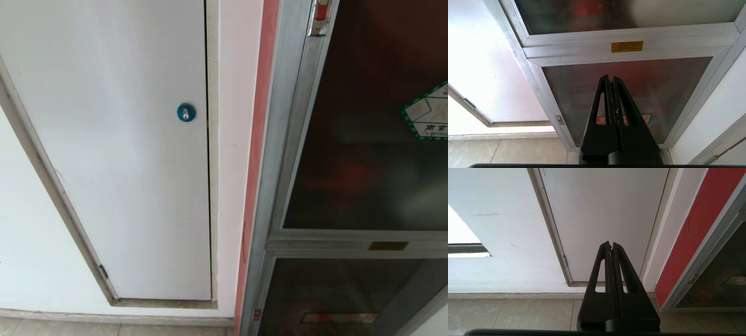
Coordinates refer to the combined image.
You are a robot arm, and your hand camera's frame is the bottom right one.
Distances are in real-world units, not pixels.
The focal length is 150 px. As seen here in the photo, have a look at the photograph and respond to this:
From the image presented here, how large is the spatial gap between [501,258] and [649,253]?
0.91 metres

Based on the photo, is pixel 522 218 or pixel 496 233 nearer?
pixel 522 218

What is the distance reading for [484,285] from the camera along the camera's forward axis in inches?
47.12

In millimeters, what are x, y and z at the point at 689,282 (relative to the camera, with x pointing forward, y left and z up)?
(764, -469, -153)

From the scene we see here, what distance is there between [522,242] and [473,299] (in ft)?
3.12

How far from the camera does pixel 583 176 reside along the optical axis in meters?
0.61

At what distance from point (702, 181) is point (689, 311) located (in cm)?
82.4

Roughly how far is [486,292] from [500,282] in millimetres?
253

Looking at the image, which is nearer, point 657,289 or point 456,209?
point 456,209

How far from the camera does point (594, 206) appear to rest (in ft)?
2.33

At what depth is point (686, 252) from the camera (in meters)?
0.70

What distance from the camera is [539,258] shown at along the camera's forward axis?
3.075 ft

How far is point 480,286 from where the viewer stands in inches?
47.68

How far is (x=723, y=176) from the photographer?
0.48 m

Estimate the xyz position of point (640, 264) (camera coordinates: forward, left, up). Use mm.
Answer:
(1017, -289, -81)

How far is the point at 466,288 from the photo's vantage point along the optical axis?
122.9cm

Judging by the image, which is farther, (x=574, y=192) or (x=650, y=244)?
(x=650, y=244)
